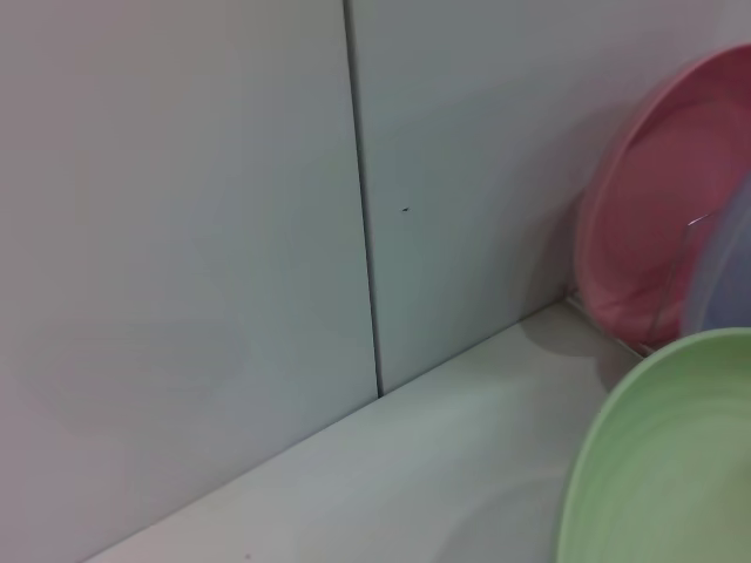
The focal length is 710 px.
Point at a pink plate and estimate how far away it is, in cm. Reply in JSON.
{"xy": [658, 212], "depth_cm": 47.9}
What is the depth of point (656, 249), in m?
0.49
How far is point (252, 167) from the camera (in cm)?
34.2
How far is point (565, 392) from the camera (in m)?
0.48
